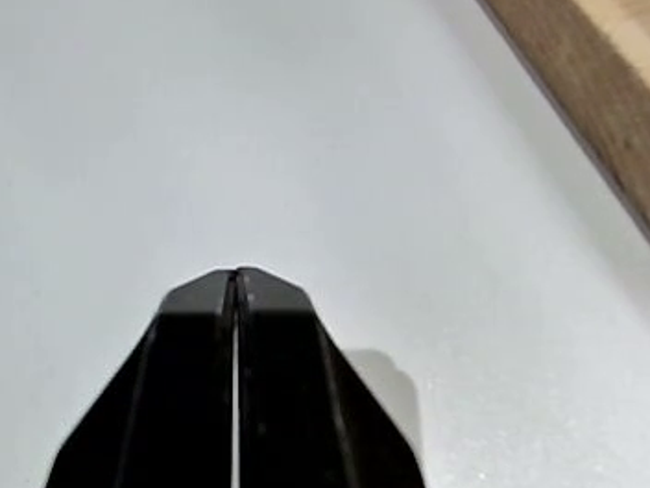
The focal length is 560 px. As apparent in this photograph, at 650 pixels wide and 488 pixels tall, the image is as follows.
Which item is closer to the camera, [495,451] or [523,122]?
[495,451]

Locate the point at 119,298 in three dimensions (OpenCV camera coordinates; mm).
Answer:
(-48, 13, 124)

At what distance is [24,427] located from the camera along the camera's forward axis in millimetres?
113

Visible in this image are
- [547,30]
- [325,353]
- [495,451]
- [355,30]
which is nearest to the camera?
[325,353]

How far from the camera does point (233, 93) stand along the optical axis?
14.7cm

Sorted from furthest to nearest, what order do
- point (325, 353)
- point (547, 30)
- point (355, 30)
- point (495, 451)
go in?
point (355, 30), point (547, 30), point (495, 451), point (325, 353)

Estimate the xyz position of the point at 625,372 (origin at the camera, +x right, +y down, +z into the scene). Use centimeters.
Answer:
(5.1, 2.2, 10.6)

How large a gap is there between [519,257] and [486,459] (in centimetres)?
3.9

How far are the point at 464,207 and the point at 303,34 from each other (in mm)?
67

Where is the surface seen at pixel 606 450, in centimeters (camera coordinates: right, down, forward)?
(4.5, 3.4, 10.0)

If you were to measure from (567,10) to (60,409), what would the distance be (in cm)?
13.1

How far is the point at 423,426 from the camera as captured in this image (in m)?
0.105

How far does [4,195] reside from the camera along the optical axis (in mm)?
143

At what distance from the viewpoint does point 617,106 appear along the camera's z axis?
0.370 ft

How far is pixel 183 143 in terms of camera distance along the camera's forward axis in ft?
0.466

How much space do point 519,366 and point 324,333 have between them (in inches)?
1.80

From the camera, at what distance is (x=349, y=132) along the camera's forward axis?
13.7 centimetres

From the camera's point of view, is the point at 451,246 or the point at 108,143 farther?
the point at 108,143

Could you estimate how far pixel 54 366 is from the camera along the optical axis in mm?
119

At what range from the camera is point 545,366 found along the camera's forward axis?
10.7 centimetres
